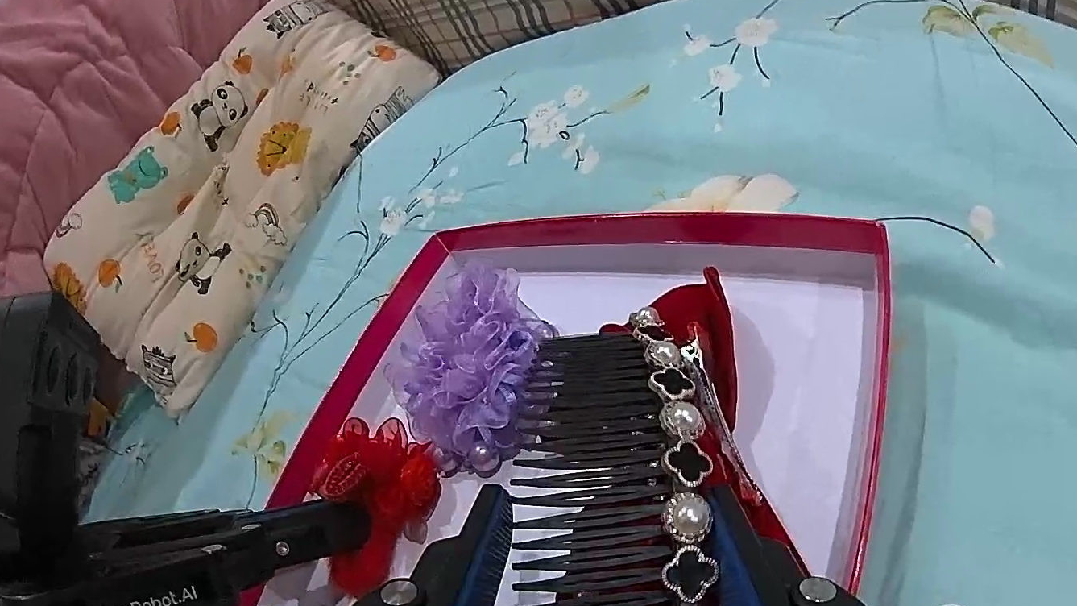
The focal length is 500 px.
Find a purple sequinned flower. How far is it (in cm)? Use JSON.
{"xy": [457, 385], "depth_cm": 17.3}
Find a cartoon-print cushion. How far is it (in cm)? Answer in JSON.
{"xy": [202, 246], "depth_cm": 34.3}
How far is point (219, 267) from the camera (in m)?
0.349
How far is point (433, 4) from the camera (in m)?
0.367
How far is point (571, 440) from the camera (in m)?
0.132
